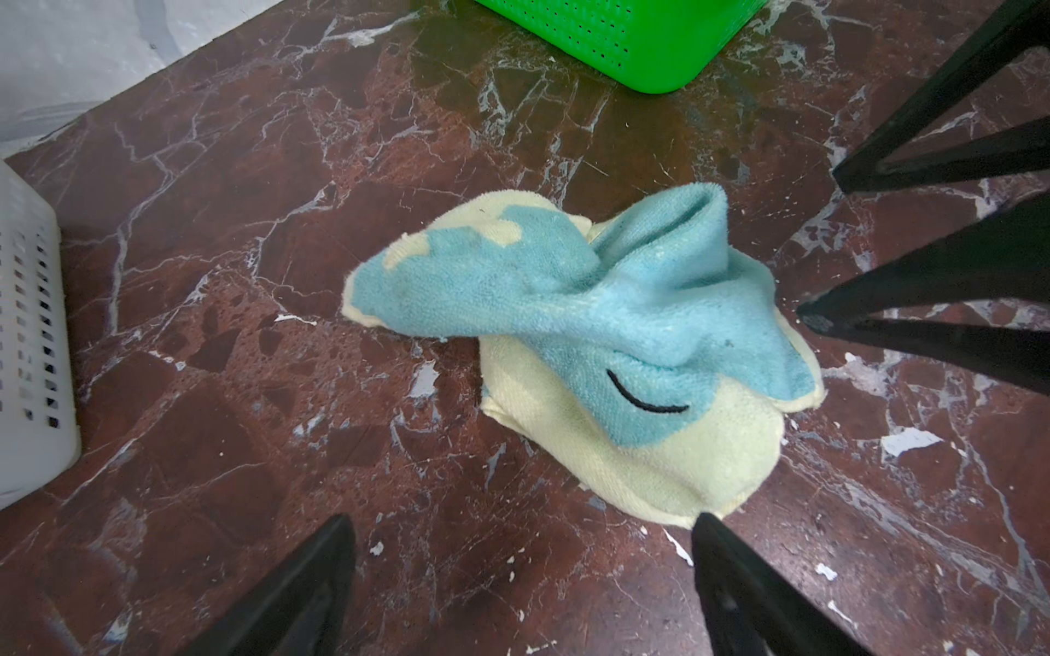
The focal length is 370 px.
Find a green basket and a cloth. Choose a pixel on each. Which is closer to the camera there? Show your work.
Green basket: at (651, 42), depth: about 22.7 cm
Cloth: at (647, 365), depth: about 13.3 cm
Depths: 13.3 < 22.7
Closer to the camera: cloth
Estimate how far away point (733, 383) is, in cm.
13.3
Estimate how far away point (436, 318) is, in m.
0.151
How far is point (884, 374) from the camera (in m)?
0.190
